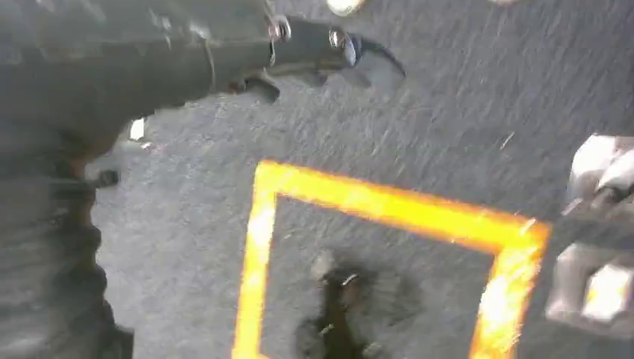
**Question:** Depth to the spot at (475, 269), please.
(A) 323 millimetres
(B) 515 millimetres
**Answer:** (B)

**Question:** Say which is nearer to the lens: the spot at (555, 120) or the spot at (188, 327).
(A) the spot at (555, 120)
(B) the spot at (188, 327)
**Answer:** (A)

**Question:** I'd like the distance from the camera to the spot at (496, 288).
(A) 505 millimetres
(B) 328 millimetres
**Answer:** (A)

**Question:** The spot at (271, 194) is how far from the camera?
(A) 309 millimetres
(B) 679 millimetres
**Answer:** (B)

**Question:** Between the spot at (517, 333) and the spot at (256, 212), what's closest to the camera?
(A) the spot at (256, 212)
(B) the spot at (517, 333)
**Answer:** (B)

**Question:** Give me the direct distance from the spot at (517, 333) to the spot at (496, 288).
(A) 42 millimetres
(B) 75 millimetres
**Answer:** (B)

